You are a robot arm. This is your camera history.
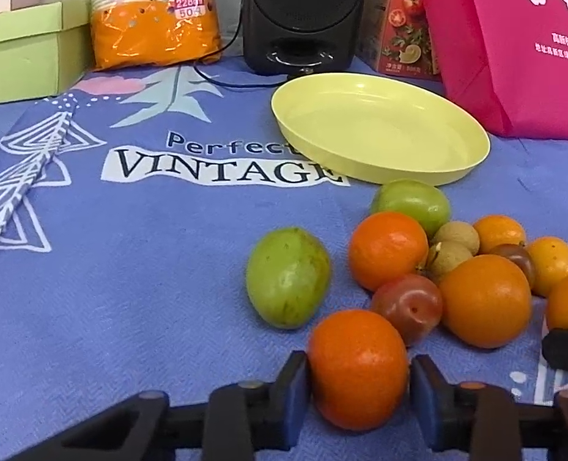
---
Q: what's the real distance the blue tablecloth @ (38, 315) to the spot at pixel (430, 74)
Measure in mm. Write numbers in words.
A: four hundred seventy-nine millimetres
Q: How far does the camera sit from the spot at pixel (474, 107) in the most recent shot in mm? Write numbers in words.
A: three hundred ninety-seven millimetres
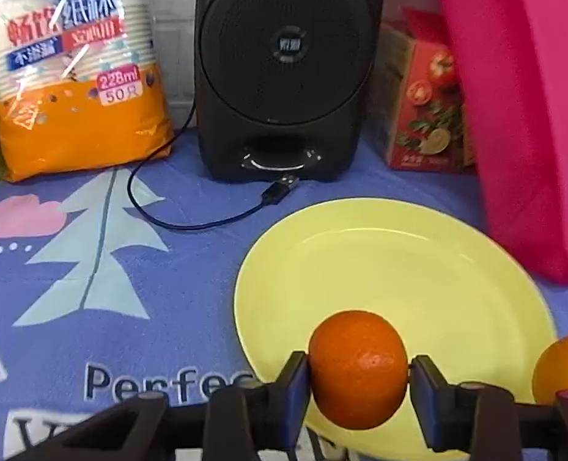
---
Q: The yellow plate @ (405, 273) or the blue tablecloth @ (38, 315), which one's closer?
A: the blue tablecloth
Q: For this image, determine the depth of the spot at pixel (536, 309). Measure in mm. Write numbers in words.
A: two hundred forty-three millimetres
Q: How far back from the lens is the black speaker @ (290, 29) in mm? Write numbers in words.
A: two hundred eighty millimetres
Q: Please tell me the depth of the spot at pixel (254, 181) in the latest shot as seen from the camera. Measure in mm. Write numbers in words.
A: three hundred forty-eight millimetres
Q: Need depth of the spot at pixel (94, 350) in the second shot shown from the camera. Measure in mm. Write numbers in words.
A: two hundred twenty millimetres
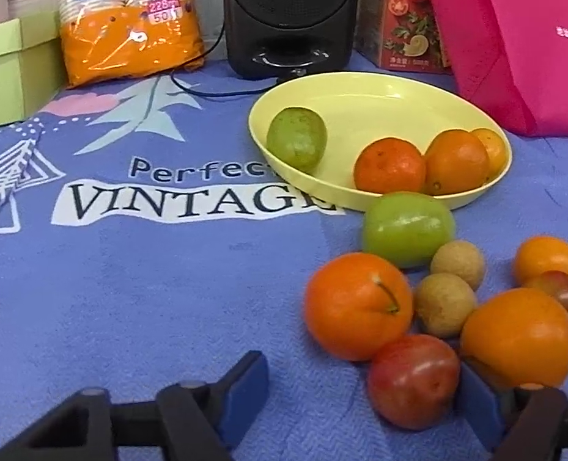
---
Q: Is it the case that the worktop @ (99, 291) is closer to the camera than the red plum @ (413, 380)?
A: no
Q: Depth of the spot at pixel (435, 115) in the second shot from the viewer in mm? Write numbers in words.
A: three hundred forty-five millimetres
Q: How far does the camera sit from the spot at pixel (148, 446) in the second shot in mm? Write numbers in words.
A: seventy-eight millimetres
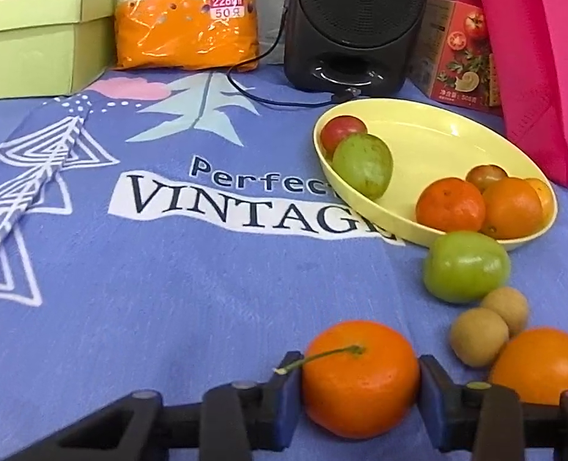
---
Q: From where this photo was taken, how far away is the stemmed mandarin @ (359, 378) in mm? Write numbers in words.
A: one hundred twenty-five millimetres
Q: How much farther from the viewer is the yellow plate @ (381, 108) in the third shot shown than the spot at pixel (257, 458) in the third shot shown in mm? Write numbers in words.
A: two hundred twenty-eight millimetres
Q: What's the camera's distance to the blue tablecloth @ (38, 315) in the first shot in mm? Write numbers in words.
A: one hundred eighty-six millimetres
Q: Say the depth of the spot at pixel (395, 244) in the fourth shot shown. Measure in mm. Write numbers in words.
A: two hundred fifty-one millimetres
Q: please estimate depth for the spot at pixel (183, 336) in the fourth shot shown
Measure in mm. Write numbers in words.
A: one hundred seventy-nine millimetres
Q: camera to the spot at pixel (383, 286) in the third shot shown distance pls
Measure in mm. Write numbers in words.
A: one hundred fifty-five millimetres
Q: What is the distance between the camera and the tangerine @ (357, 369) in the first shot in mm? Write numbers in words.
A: one hundred twenty-nine millimetres
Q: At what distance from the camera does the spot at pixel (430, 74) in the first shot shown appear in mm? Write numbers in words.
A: five hundred millimetres
